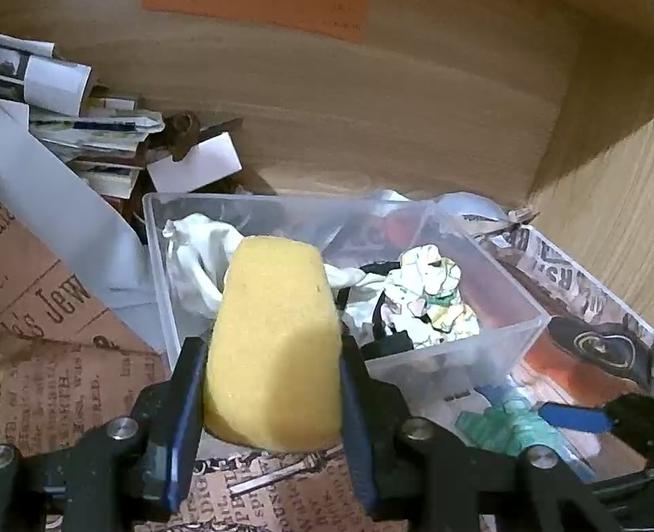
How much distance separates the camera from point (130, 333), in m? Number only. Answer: 0.232
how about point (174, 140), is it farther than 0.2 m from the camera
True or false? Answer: true
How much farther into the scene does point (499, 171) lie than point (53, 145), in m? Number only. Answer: 0.307
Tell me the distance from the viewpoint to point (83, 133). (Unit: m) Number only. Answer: 0.230
